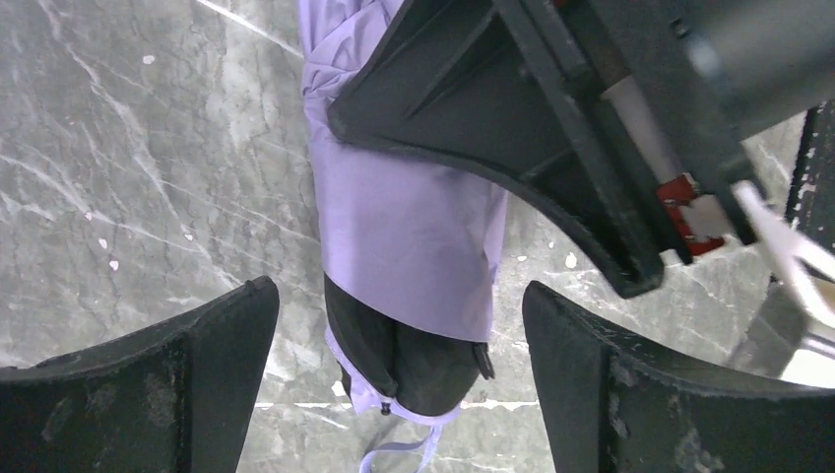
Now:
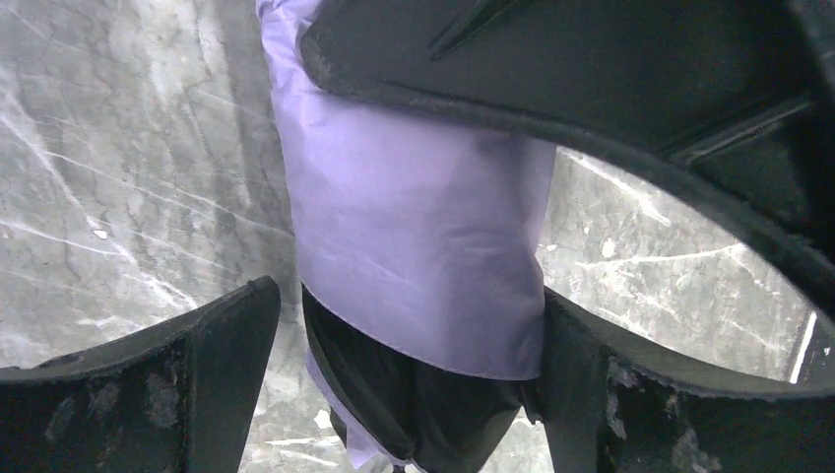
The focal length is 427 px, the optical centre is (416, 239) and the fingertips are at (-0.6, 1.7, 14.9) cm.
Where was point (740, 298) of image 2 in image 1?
[696, 308]
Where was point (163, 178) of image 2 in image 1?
[233, 199]
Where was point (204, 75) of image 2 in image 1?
[264, 129]
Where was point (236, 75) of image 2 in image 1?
[285, 128]
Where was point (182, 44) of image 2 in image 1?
[251, 109]
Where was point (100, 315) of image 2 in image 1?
[183, 295]
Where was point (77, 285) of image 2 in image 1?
[170, 272]
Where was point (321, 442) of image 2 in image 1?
[336, 408]
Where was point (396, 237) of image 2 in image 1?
[384, 235]
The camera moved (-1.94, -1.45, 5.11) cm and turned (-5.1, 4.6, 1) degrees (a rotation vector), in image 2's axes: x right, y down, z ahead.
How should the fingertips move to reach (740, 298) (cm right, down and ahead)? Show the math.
Match in image 1: (696, 308)
Lens distortion: small
With the camera's turn undone = (696, 308) rotated by (5.1, -4.6, -1) degrees = (648, 263)
Disparity in x = 648 - 740 = -92 px
Pixels from centre = 648 - 416 = 232 px
Depth = (focal length * move right - pixels from centre * move ahead) / disparity = (427 * (-1.94) - 232 * 5.11) / (-92) = (-828.38 - 1185.52) / (-92) = -2013.9 / (-92) = 21.9 cm
Right of the camera ~ 16.9 cm
Down from the camera ~ 3.1 cm
From the fingertips = (right, down, depth) - fingertips = (16.9, 3.1, 21.9) - (-0.6, 1.7, 14.9) = (17.5, 1.4, 7.0) cm
Would the fingertips close on that exact spot? no
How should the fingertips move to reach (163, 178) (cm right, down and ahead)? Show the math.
Match in image 1: (233, 199)
Lens distortion: small
With the camera's turn undone = (233, 199) rotated by (5.1, -4.6, -1) degrees = (187, 162)
Disparity in x = 187 - 163 = 24 px
Pixels from centre = 187 - 416 = -229 px
Depth = (focal length * move right - pixels from centre * move ahead) / disparity = (427 * (-1.94) - (-229) * 5.11) / 24 = (-828.38 - (-1170.19)) / 24 = 341.81 / 24 = 14.2 cm
Right of the camera = (x - centre x) * depth / focal length = (163 - 416) * 14.2 / 427 = -8.4 cm
Down from the camera = (y - centre y) * depth / focal length = (178 - 239) * 14.2 / 427 = -2.0 cm
From the fingertips = (right, down, depth) - fingertips = (-8.4, -2.0, 14.2) - (-0.6, 1.7, 14.9) = (-7.8, -3.7, -0.7) cm
Would the fingertips close on that exact spot? no
